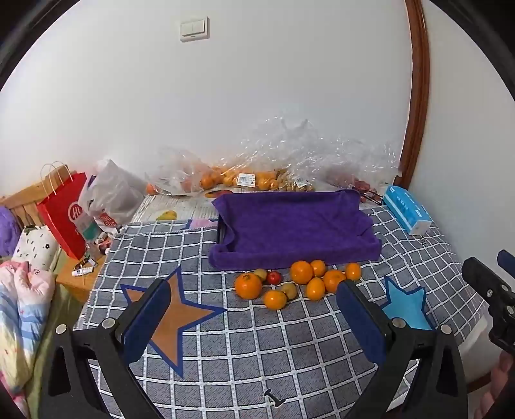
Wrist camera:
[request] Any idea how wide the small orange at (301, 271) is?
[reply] ~39 millimetres
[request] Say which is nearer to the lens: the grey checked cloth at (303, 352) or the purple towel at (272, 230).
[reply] The grey checked cloth
